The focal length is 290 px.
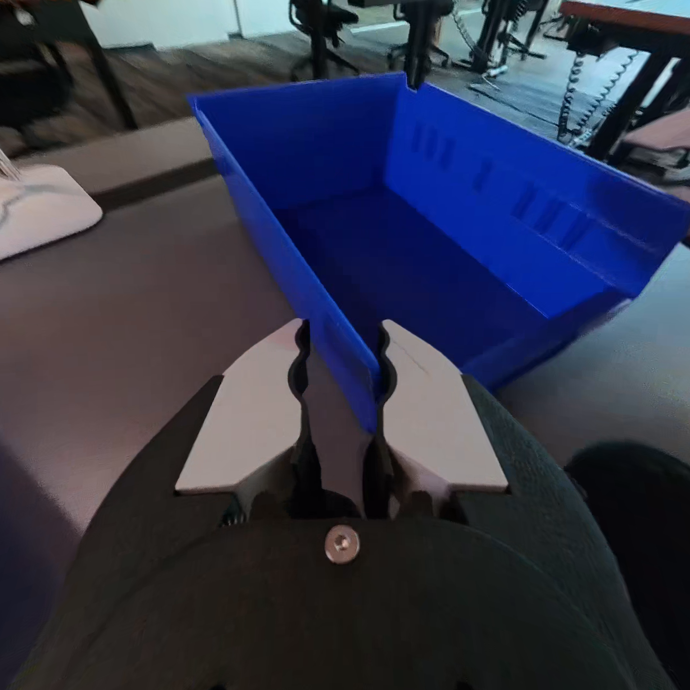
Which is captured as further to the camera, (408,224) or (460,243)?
(408,224)

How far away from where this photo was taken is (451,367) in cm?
9.6

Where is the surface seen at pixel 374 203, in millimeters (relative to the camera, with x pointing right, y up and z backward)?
(34, 167, -341)

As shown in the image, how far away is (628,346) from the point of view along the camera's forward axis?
0.761ft

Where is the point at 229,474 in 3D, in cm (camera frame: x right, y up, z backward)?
(-2.6, -2.9, -6.5)

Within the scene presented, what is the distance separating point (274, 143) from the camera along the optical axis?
0.28m

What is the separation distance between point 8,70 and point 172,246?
5.485 ft

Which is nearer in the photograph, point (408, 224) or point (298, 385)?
point (298, 385)

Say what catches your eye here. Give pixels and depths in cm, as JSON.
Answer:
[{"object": "grey table", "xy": [123, 306], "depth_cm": 23.7}, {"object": "blue plastic bin", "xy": [429, 194], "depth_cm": 31.2}]

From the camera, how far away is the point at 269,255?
0.731ft

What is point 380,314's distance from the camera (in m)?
0.24

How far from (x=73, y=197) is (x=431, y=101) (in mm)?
388

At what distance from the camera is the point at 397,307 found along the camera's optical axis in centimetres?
24.7

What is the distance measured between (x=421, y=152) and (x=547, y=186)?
13.9 cm

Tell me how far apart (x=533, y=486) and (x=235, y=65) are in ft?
14.69

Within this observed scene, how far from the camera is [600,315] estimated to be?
18.2 centimetres

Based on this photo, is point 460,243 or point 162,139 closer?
point 460,243

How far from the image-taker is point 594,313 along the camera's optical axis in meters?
0.18
